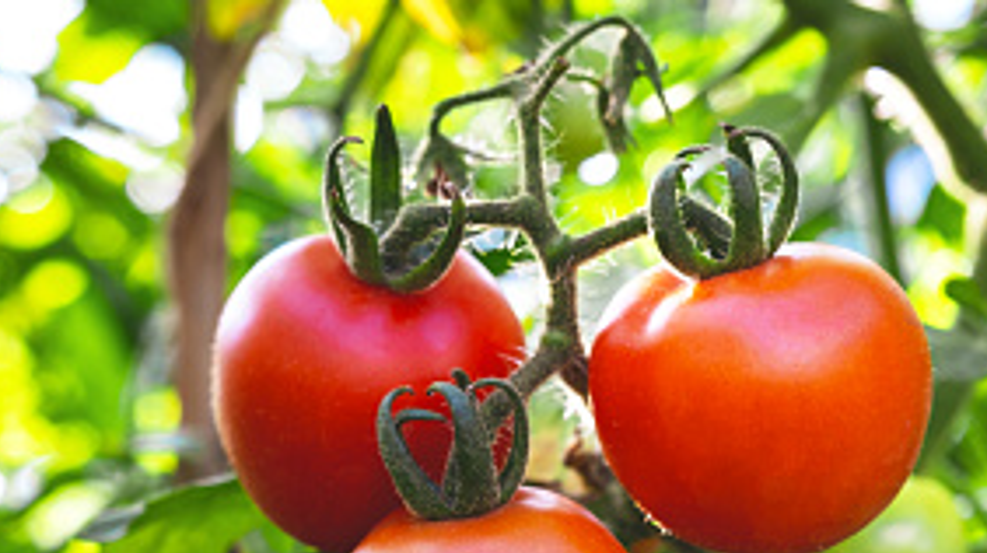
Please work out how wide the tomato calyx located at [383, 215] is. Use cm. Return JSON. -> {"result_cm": 2.5}
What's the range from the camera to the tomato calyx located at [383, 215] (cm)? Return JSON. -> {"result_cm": 34.6}
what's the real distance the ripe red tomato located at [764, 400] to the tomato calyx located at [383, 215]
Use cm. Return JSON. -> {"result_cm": 6.5}
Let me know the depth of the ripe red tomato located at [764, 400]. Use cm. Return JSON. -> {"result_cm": 31.7}
